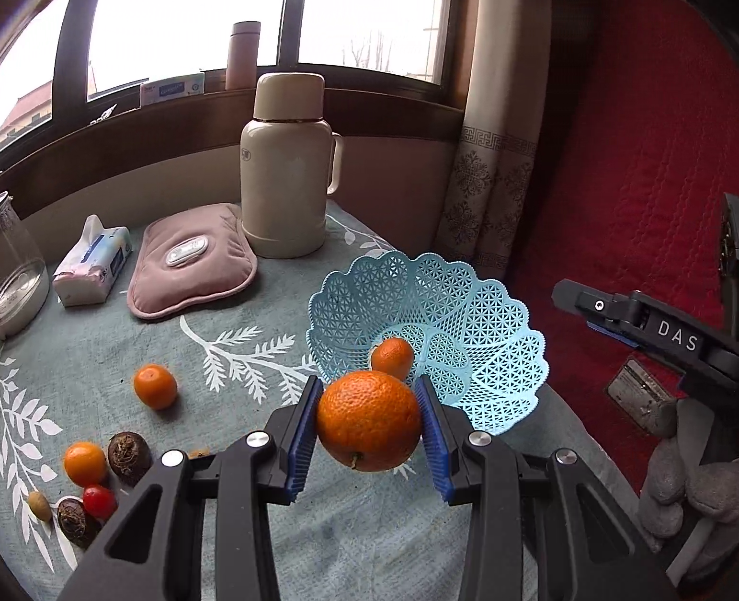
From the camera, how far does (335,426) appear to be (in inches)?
3.51

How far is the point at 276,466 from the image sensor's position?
66mm

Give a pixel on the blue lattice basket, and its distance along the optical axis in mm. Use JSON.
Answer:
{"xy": [492, 327], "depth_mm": 298}

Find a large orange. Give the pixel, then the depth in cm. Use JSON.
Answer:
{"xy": [369, 428], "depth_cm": 8.7}

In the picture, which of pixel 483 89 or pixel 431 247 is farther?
pixel 431 247

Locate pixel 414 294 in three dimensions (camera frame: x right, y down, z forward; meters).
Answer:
(0.051, -0.006, 0.329)

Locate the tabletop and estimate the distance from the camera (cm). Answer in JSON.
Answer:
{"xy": [372, 543], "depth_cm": 15.0}

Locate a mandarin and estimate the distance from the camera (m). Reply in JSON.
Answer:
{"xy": [155, 387], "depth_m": 0.185}

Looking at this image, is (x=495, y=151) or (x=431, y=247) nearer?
(x=495, y=151)

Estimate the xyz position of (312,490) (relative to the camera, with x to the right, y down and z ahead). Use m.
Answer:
(-0.040, 0.134, 0.175)

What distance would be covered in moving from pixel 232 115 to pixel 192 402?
0.508 metres

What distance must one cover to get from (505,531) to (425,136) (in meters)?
0.872

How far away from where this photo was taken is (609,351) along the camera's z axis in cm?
71.9

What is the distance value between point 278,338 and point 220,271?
105 millimetres

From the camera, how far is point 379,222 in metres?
0.827

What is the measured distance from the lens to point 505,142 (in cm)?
70.5

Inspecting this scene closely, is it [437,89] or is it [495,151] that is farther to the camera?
[437,89]

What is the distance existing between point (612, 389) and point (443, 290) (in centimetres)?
86.2

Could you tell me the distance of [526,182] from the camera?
0.788 meters

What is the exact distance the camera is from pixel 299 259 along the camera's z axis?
39.3cm

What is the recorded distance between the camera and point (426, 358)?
0.922ft
